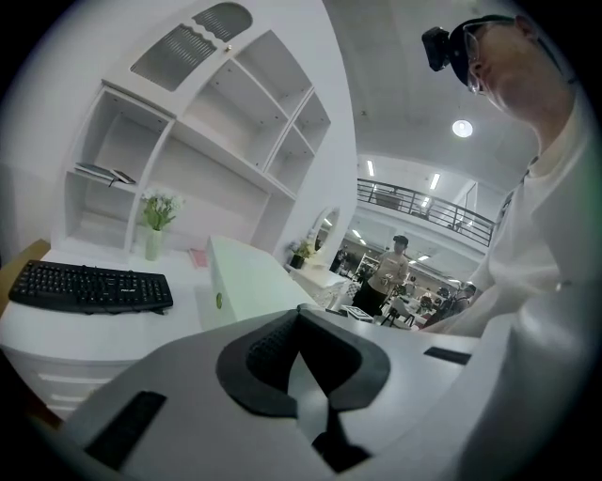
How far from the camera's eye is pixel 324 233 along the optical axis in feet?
6.468

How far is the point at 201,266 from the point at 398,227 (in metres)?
4.573

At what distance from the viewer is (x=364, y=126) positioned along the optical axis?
3.535 meters

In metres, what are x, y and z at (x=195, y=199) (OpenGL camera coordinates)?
(-0.512, 0.212, -0.604)

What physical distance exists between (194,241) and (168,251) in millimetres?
146

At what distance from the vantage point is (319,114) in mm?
739

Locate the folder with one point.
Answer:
(236, 283)

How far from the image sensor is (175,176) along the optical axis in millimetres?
492

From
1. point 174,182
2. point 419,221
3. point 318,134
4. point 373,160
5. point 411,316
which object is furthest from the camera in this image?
point 373,160

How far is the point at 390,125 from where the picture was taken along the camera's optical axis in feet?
10.365

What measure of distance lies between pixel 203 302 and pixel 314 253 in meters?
1.188

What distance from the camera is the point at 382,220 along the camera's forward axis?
3890 millimetres

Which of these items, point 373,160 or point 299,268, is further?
point 373,160

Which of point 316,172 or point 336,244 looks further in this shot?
point 336,244

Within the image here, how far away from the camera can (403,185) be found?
379.1cm

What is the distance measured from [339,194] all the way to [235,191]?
4.556ft

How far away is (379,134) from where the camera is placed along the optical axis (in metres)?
3.454

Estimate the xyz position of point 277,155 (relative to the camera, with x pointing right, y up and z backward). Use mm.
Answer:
(-133, 578, -857)
